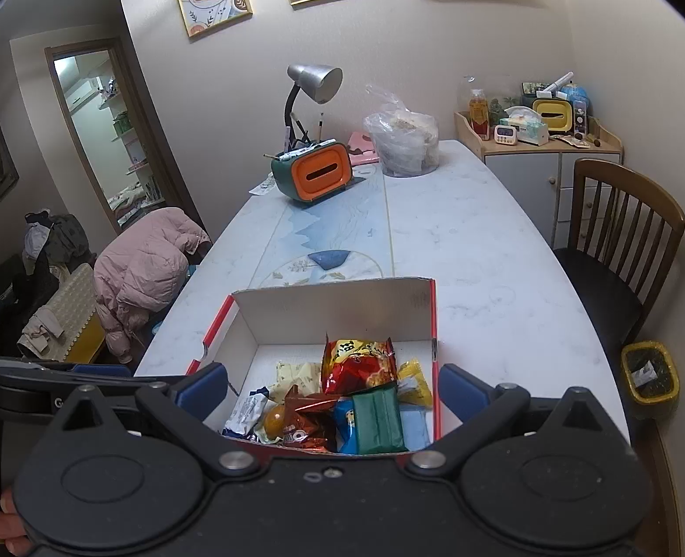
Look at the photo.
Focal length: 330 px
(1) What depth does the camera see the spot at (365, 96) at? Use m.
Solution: About 1.141 meters
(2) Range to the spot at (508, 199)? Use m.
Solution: About 0.700 meters
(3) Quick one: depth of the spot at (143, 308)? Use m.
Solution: About 1.099 meters
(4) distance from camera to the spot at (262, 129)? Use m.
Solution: About 1.250 meters
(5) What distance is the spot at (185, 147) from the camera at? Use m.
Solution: About 1.309 meters
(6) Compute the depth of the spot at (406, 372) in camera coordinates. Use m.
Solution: About 0.352 meters
